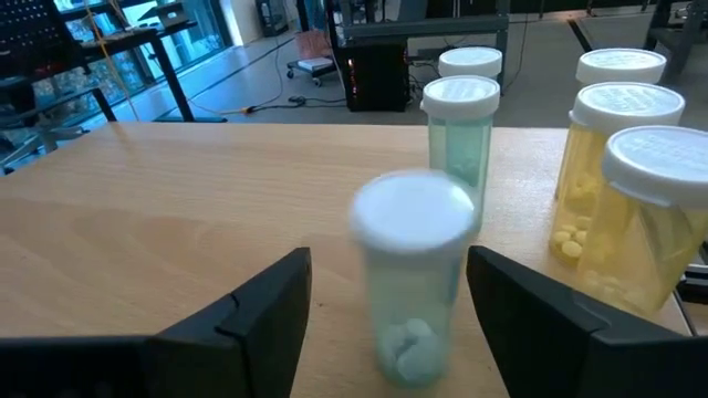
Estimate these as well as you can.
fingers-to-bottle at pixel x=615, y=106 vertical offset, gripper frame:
4.5 cm up
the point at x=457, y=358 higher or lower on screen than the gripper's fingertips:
lower
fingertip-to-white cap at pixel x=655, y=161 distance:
6.7 cm
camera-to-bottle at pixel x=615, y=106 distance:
10.0 cm
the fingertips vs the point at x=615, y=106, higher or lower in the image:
lower
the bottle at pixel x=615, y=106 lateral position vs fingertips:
6.1 cm right
